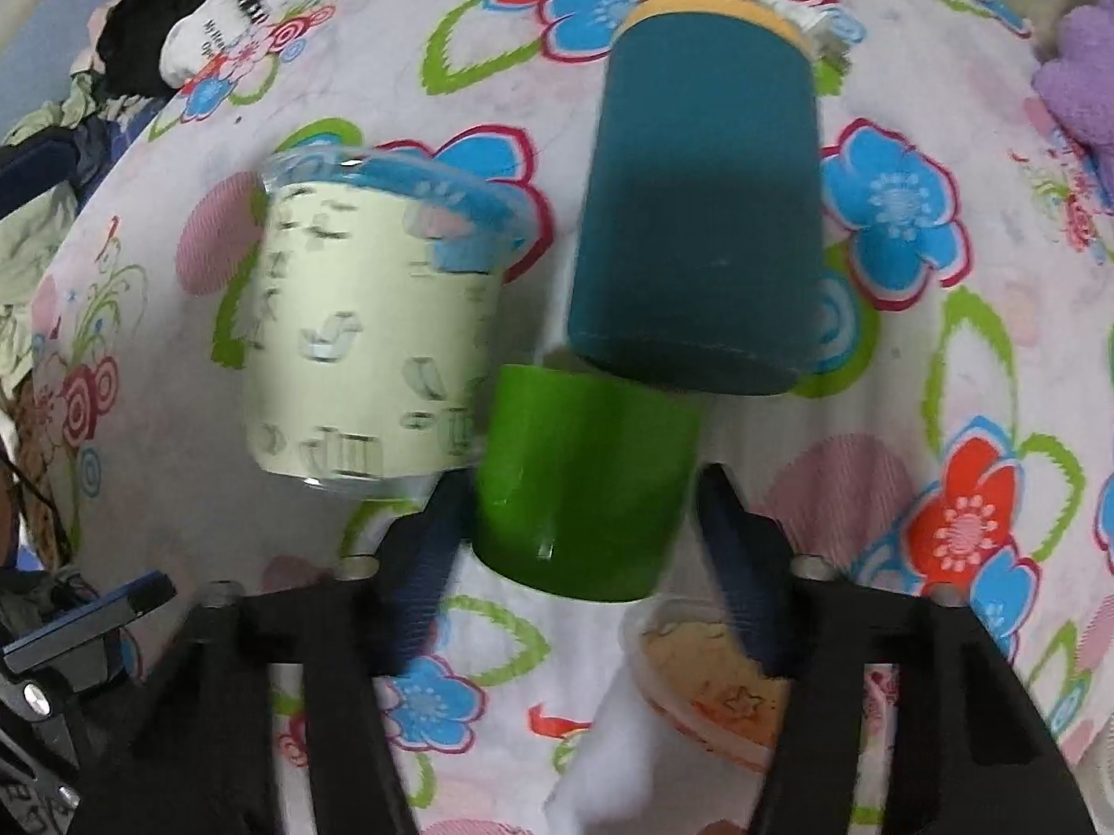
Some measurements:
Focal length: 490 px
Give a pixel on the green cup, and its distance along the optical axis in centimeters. (579, 482), 9.4 centimetres
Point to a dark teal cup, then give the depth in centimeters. (697, 207), 9.9 centimetres
